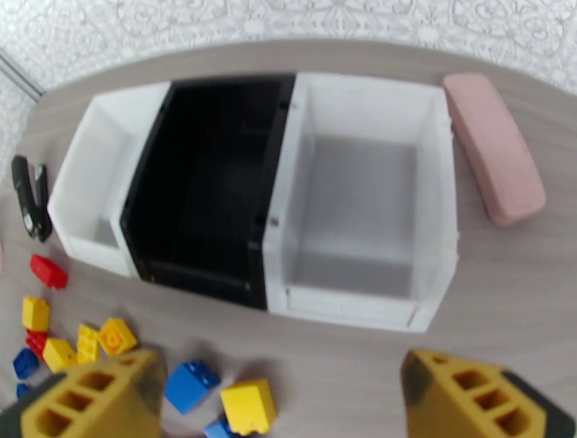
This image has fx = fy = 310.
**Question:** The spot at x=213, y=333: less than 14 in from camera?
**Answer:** Yes.

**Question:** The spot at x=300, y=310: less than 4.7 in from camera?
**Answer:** No.

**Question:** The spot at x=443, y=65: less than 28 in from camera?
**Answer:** Yes.

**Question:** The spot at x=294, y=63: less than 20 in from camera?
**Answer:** Yes.

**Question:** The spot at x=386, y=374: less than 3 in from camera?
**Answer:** No.

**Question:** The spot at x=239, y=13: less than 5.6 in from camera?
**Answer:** No.

